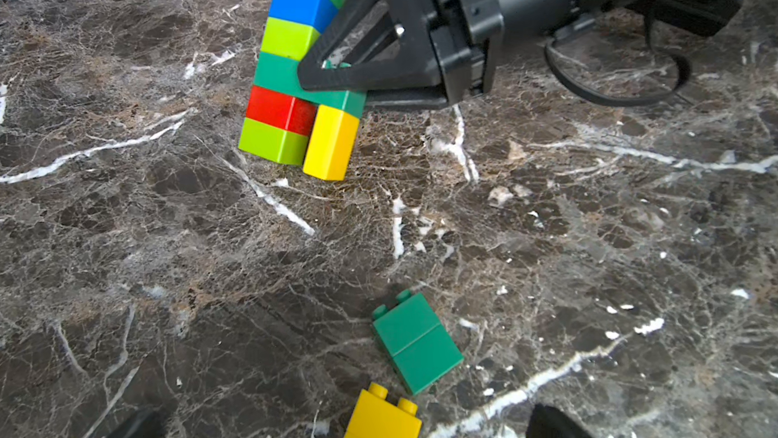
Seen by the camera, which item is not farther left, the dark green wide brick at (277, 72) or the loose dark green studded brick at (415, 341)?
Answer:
the loose dark green studded brick
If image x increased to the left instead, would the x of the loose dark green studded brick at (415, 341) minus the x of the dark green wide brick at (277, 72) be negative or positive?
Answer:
negative
